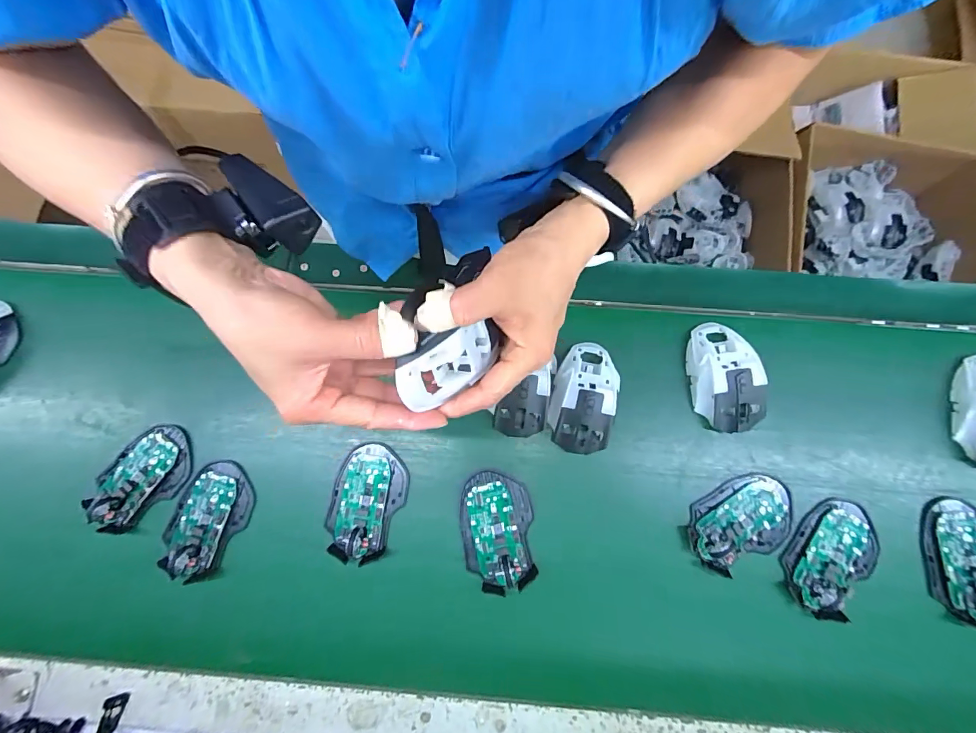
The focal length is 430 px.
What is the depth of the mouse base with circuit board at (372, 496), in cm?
43.9
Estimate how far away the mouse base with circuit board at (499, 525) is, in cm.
42.9
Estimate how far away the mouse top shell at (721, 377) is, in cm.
45.2
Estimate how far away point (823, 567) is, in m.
0.411
